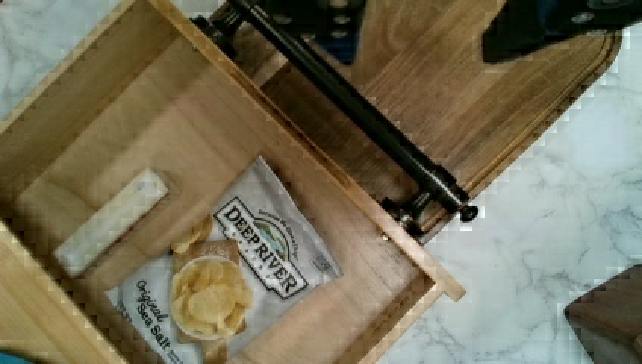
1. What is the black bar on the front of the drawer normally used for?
Pulling the drawer open
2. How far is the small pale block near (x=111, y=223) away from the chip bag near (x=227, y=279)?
around 4.7 in
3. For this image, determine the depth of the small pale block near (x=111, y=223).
around 16.5 in
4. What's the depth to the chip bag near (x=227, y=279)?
around 15.7 in
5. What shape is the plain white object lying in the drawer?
It is a long, narrow rectangular block.
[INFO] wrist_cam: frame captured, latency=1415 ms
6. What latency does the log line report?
1415 ms
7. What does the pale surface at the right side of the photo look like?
It looks like white marble with grey veins.
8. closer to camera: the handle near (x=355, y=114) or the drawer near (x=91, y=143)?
the handle
